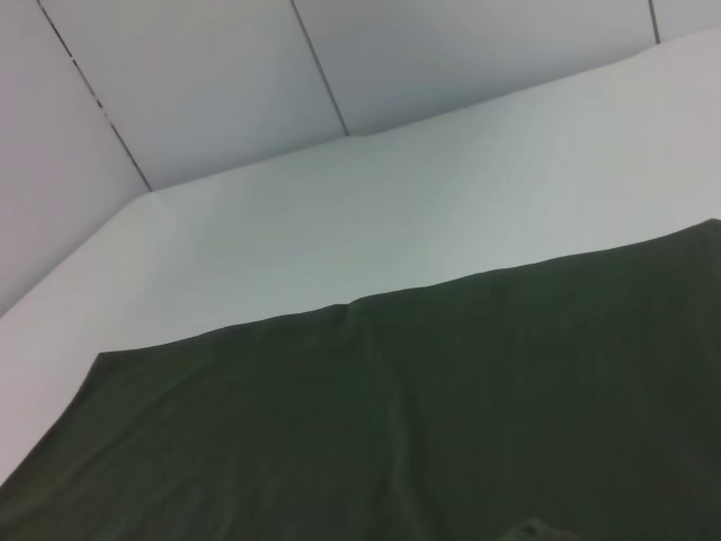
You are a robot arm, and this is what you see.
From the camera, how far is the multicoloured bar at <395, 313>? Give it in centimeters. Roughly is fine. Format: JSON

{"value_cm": null}

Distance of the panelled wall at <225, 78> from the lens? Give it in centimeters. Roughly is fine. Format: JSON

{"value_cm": 94}

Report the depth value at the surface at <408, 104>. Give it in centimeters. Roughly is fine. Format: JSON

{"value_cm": 87}

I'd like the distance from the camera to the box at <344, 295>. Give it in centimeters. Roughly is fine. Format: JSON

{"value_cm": null}

